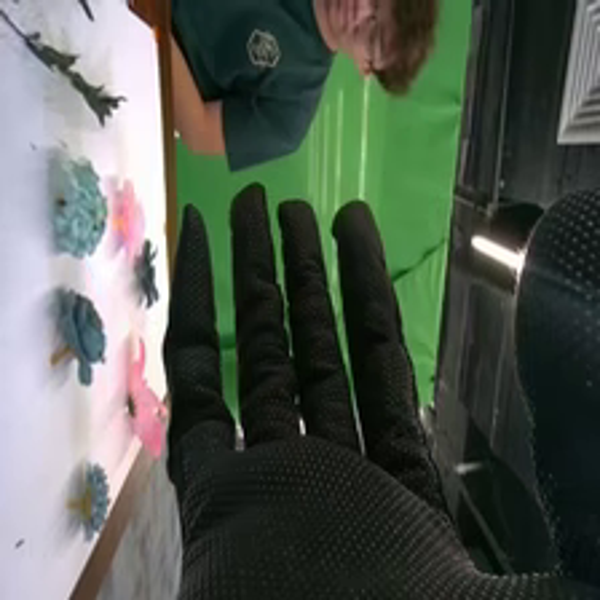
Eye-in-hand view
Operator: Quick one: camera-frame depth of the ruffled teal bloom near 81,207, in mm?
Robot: 231 mm.
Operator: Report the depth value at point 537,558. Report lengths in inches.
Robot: 82.6 in.
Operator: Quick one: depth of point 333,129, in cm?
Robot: 141.0 cm.
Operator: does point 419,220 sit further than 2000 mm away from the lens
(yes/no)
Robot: No.
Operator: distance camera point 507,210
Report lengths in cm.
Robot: 251.1 cm.
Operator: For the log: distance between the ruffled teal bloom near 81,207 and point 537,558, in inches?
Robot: 110.6 in.
